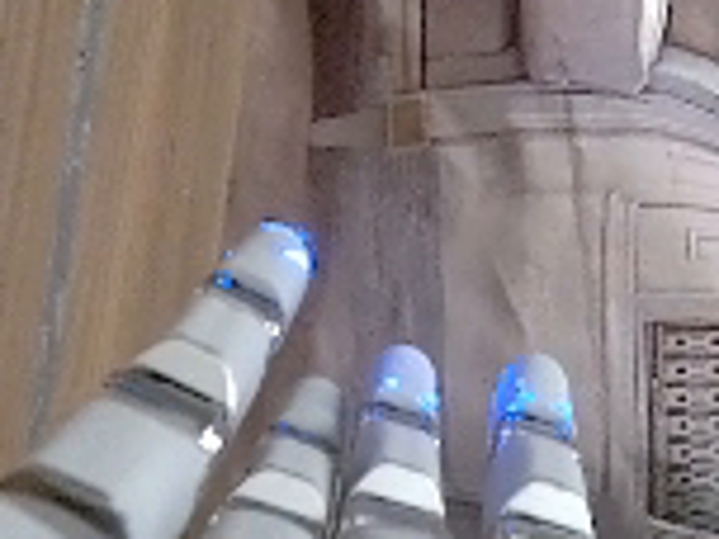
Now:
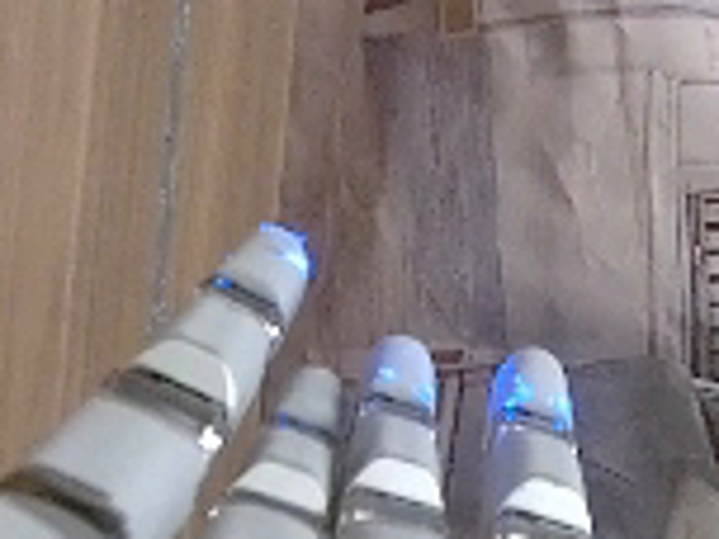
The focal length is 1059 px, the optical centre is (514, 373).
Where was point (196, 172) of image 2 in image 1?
[96, 300]
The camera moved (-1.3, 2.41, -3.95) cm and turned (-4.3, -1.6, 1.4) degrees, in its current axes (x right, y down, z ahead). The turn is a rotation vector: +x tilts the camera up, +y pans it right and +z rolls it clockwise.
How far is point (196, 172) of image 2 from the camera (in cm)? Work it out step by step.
Match in image 1: (96, 300)
Lens distortion: small, but non-square pixels can throw off triangulation
Depth ~ 41.1 cm
